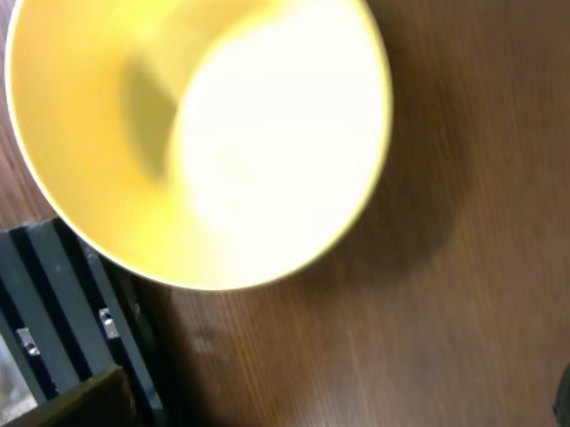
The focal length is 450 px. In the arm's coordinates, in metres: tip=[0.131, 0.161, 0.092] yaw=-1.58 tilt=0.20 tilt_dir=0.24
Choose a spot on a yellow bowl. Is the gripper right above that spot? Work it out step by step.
Yellow bowl: pixel (202, 92)
Where the gripper would land: (361, 248)
Offset right in the image ≈ -0.065 m
Offset up in the image ≈ 0.065 m
Image right, in the arm's axes = (cos(yaw), sin(yaw)) = (cos(-1.58), sin(-1.58)) = (-0.009, -1.000)
Image up, in the arm's axes = (-sin(yaw), cos(yaw)) = (1.000, -0.009)
Move = offset right * image right + offset up * image up = -0.065 * (-0.009, -1.000) + 0.065 * (1.000, -0.009) = (0.066, 0.064) m
Goal = tip + move = (0.131, 0.161) + (0.066, 0.064) = (0.197, 0.225) m
Length of the move = sqrt(0.066^2 + 0.064^2) = 0.092 m
Lined up (within 0.02 m)? 0.092 >= 0.02, so no
